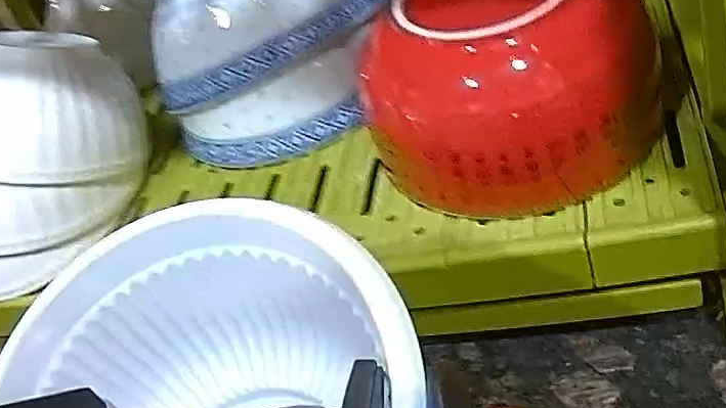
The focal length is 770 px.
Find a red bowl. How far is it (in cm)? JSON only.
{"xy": [508, 76], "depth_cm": 24.9}
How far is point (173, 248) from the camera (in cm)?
19.4
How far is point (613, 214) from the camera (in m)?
0.260
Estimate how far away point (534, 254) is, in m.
0.260
